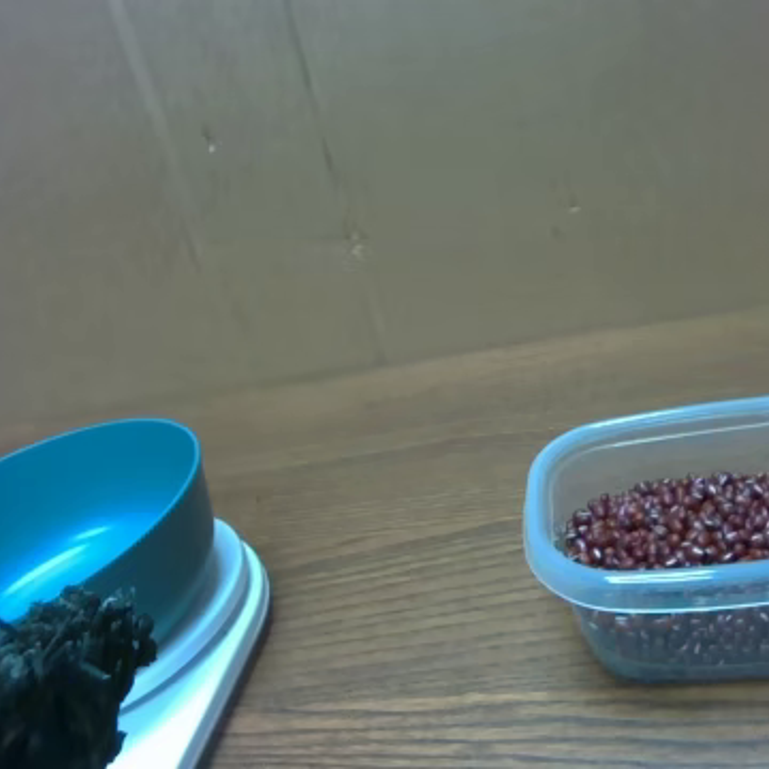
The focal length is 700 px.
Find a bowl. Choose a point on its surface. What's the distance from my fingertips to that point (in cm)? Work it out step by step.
Where the fingertips would meet: pixel (470, 635), depth: about 9.5 cm
Bowl: pixel (703, 622), depth: about 25.1 cm
Ahead = object depth - fingertip depth = 25.1 - 9.5 = 15.6 cm
Right of the fingertips: about 8.4 cm
Down from the fingertips: about 5.3 cm
Straight-line distance = sqrt(ahead^2 + right^2 + down^2) = sqrt(15.6^2 + 8.4^2 + 5.3^2) = 18.5 cm
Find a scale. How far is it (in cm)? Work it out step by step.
Position in the image: (182, 686)
Edge pixels: (163, 642), (237, 681)
Size in the image = sqrt((237 - 163)^2 + (681 - 642)^2) = 84 px
Actual size: about 3.8 cm
Distance from the camera = focal length * actual size / size in the image = 700 * 3.8 / 84 = 31.7 cm
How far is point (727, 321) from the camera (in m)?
0.580
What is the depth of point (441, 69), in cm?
54.2
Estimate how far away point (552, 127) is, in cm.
55.3
